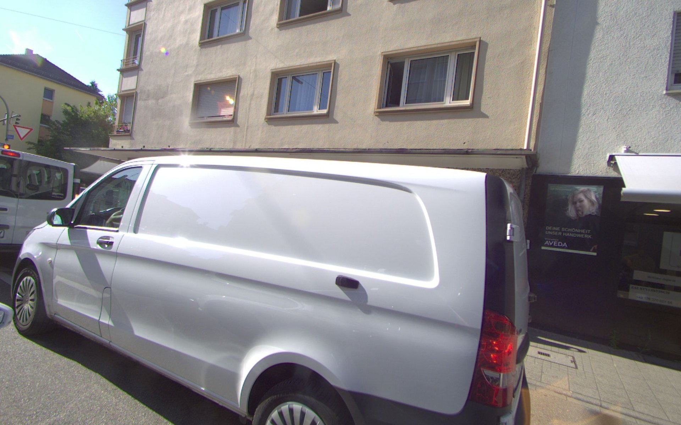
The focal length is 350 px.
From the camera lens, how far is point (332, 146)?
9219mm

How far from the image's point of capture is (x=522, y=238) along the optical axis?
1.45 m

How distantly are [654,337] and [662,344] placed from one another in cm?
13

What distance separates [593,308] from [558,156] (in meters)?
2.69

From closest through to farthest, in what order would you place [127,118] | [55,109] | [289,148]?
[289,148] < [127,118] < [55,109]

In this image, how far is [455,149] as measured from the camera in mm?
6469

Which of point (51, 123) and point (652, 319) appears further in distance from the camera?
point (51, 123)

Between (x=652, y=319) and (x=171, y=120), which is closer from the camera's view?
(x=652, y=319)

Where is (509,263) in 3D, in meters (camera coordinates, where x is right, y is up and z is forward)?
(0.72, -0.17, 1.50)

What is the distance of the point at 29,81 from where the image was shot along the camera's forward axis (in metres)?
36.7

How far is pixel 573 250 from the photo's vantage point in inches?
245

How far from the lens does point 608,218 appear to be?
239 inches

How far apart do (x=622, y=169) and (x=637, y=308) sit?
2273mm

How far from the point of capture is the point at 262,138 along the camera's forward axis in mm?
10539

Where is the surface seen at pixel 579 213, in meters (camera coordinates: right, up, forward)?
(4.29, 0.15, 6.33)

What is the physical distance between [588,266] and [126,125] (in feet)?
54.5

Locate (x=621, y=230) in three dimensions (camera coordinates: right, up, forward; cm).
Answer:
(478, -13, 599)

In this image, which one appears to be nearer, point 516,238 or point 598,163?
point 516,238

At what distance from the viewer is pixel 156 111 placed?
44.6 feet

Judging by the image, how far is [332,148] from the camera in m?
9.21

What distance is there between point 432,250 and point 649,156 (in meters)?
6.34

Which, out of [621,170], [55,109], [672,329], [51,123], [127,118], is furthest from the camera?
[55,109]

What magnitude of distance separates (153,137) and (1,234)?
8862 mm
